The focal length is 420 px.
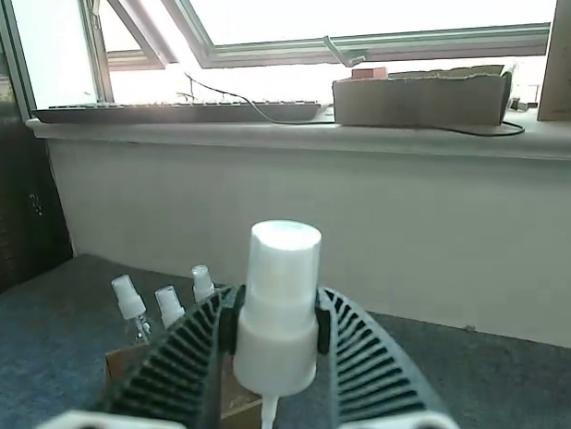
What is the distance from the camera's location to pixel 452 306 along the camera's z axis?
0.52 meters

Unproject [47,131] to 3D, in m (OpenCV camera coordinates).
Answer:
(-0.390, -0.136, 0.698)

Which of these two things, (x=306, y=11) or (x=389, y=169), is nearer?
(x=389, y=169)

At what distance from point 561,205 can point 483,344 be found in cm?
18.8

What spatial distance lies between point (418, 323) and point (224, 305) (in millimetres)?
488

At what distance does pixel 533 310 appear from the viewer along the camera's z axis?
479 millimetres

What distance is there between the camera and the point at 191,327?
4.16 inches

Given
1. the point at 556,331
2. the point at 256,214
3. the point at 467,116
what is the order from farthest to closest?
the point at 256,214 > the point at 556,331 > the point at 467,116

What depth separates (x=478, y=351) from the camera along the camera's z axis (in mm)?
490

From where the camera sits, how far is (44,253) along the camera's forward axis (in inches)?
31.01

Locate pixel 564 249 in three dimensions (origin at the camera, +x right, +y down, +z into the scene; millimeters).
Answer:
(298, 37, 439)

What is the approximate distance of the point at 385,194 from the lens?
504 millimetres

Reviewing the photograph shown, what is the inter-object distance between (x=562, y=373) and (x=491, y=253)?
14.7 cm

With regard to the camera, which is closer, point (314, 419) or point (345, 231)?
point (314, 419)

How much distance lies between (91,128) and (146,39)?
241 mm

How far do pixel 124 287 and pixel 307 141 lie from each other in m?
0.25

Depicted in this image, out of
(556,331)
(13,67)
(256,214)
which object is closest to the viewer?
(556,331)

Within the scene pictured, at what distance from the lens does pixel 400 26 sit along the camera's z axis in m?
0.71

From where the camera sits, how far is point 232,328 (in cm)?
11.5

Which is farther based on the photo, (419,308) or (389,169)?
(419,308)

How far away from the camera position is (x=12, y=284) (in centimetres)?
74.4

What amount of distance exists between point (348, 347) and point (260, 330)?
2.5 centimetres

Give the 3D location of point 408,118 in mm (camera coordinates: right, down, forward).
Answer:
(126, -98, 424)
